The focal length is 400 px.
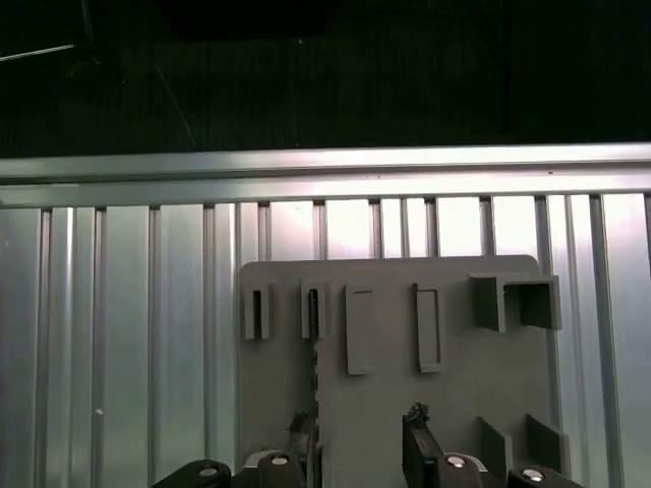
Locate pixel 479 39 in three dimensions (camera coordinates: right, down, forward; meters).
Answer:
(0.422, -0.572, 1.084)

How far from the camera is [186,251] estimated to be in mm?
284

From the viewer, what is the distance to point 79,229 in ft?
0.934

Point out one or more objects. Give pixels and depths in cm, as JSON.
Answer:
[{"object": "fixture plate", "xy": [387, 428], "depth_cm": 27.3}]

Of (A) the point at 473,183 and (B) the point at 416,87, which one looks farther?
(B) the point at 416,87

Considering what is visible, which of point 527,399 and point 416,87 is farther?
point 416,87

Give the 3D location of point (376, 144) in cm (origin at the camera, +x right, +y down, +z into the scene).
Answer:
(13.8, -27.4, 105.5)

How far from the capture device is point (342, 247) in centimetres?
28.4

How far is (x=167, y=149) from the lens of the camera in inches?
41.75

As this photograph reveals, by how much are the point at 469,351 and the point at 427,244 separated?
0.078m

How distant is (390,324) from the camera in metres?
0.275

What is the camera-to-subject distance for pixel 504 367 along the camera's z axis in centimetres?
27.4

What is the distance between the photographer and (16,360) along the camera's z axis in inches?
10.97

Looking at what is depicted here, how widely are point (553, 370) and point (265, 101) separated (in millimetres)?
971

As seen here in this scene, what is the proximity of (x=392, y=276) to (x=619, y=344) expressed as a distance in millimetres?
172

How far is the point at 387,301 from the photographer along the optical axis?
275 mm

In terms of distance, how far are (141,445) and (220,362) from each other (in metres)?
0.079
